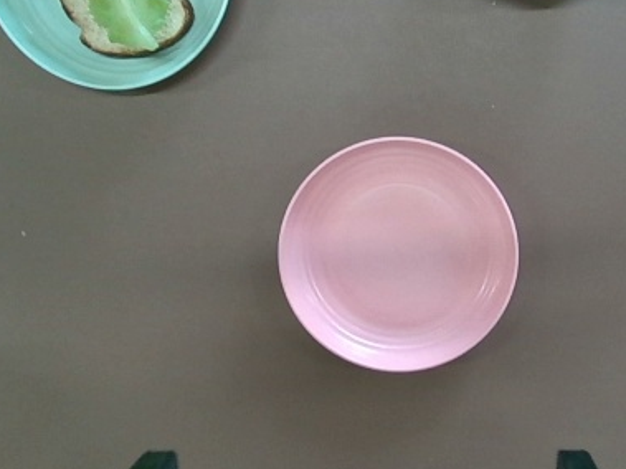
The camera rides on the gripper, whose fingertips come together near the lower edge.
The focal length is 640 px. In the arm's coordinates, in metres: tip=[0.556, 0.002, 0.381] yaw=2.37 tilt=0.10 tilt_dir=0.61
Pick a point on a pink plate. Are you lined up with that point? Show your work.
Pink plate: pixel (398, 241)
Spot straight below the gripper: (406, 211)
Offset right in the picture ≈ -0.007 m
Offset up in the picture ≈ -0.027 m
Picture right, in the arm's axes = (cos(yaw), sin(yaw)) = (cos(2.37), sin(2.37)) = (-0.717, 0.697)
Picture up, in the arm's axes = (-sin(yaw), cos(yaw)) = (-0.697, -0.717)
Move = offset right * picture right + offset up * picture up = -0.007 * (-0.717, 0.697) + (-0.027) * (-0.697, -0.717) = (0.024, 0.014) m
New position = tip + move = (0.556, 0.002) + (0.024, 0.014) = (0.580, 0.016) m
Length of the move = sqrt(0.024^2 + 0.014^2) = 0.028 m
Lined up (within 0.02 m)? 0.028 >= 0.02, so no
